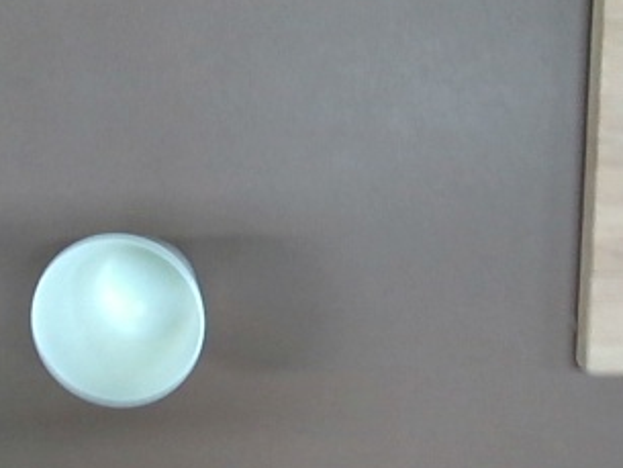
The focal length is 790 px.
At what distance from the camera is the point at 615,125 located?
0.417 meters

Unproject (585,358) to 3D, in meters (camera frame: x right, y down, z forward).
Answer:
(0.150, 0.068, 0.432)

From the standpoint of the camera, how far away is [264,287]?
1.408 feet

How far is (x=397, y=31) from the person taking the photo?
420 millimetres

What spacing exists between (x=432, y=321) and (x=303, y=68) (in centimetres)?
15.3

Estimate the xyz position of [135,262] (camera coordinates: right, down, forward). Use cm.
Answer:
(-8.1, 1.3, 36.1)

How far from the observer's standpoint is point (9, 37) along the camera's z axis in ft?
1.345

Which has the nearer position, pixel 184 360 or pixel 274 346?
pixel 184 360

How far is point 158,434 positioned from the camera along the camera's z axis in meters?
0.434

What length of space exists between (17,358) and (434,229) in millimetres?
238

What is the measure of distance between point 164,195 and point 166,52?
74mm

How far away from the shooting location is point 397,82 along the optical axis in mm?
422

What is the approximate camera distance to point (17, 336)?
0.425 meters

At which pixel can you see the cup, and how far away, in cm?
(119, 317), 37.6 cm

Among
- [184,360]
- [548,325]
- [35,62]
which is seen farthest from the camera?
[548,325]

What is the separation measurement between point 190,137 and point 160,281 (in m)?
0.089

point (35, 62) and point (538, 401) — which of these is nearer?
point (35, 62)

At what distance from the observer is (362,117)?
0.423 metres
